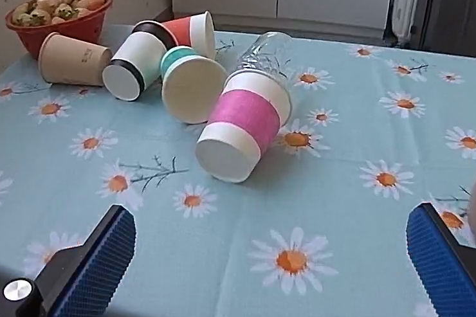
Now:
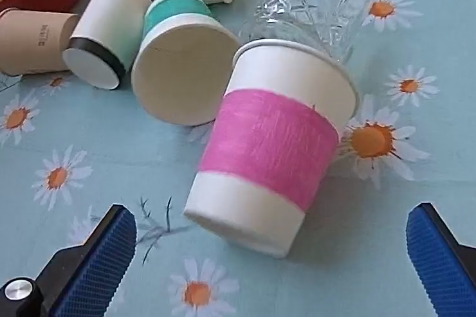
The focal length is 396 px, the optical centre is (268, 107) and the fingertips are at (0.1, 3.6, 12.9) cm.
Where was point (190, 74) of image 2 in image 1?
[194, 91]
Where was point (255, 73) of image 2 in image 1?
[242, 83]
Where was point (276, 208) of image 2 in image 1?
[250, 143]
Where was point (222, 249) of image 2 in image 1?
[208, 180]
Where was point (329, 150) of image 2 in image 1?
[273, 135]
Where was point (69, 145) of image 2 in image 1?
[100, 127]
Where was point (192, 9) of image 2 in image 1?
[199, 55]
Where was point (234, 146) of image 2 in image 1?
[230, 112]
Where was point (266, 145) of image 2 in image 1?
[247, 113]
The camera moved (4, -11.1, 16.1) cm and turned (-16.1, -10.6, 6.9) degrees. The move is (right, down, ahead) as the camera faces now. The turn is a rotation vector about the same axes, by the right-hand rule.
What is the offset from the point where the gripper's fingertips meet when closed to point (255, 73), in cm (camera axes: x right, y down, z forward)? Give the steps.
Match in image 1: (242, 83)
Lens distortion: small
Without the rotation = (242, 83) rotated by (16.1, 10.6, -6.9) degrees = (307, -35)
Shift in y = -35 - 73 = -108 px
Pixels from centre = -35 - 107 = -142 px
Depth = (focal length · move down - pixels from centre · move ahead) / shift = (396 · (-11.1) - (-142) · 16.1) / (-108) = (-4395.6 - (-2286.2)) / (-108) = -2109.4 / (-108) = 19.5 cm
Right of the camera = (x - centre x) · depth / focal length = (255 - 268) · 19.5 / 396 = -0.6 cm
Down from the camera = (y - centre y) · depth / focal length = (73 - 107) · 19.5 / 396 = -1.7 cm
Offset = (right, down, depth) - fingertips = (-0.6, -1.7, 19.5) - (0.1, 3.6, 12.9) = (-0.7, -5.3, 6.6) cm
Would closing now pinch that exact spot? no
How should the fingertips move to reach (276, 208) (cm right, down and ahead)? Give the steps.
Match in image 1: (250, 143)
Lens distortion: small
Without the rotation = (250, 143) rotated by (16.1, 10.6, -6.9) degrees = (322, 28)
Shift in y = 28 - 208 = -180 px
Pixels from centre = 28 - 107 = -79 px
Depth = (focal length · move down - pixels from centre · move ahead) / shift = (396 · (-11.1) - (-79) · 16.1) / (-180) = (-4395.6 - (-1271.9)) / (-180) = -3123.7 / (-180) = 17.4 cm
Right of the camera = (x - centre x) · depth / focal length = (276 - 268) · 17.4 / 396 = 0.4 cm
Down from the camera = (y - centre y) · depth / focal length = (208 - 107) · 17.4 / 396 = 4.4 cm
Offset = (right, down, depth) - fingertips = (0.4, 4.4, 17.4) - (0.1, 3.6, 12.9) = (0.3, 0.8, 4.5) cm
Would closing now pinch that exact spot? no
